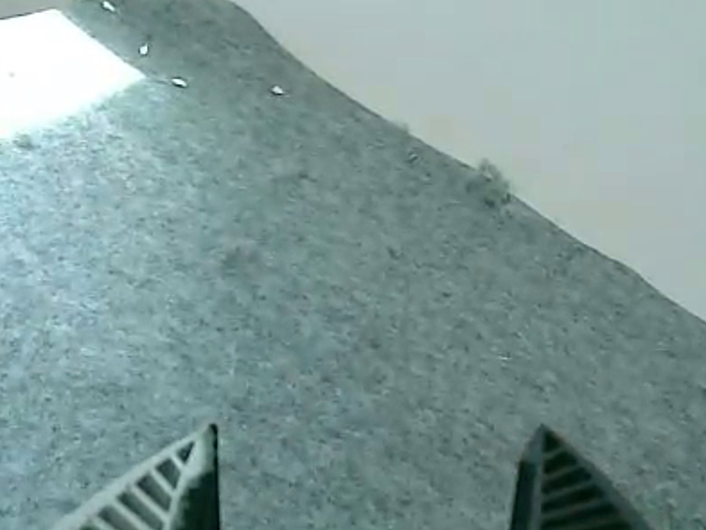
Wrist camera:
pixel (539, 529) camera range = 10 cm.
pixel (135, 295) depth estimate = 31 cm.
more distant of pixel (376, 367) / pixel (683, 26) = Pixel (683, 26).
